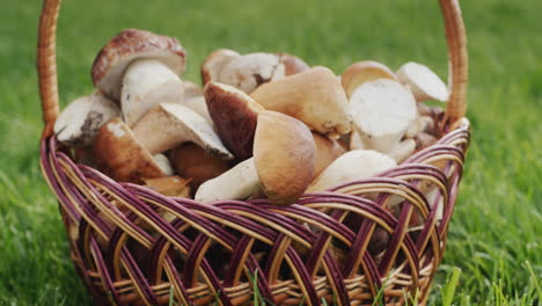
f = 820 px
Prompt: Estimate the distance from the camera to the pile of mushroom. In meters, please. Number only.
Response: 0.708

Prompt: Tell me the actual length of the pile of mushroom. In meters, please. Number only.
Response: 0.350

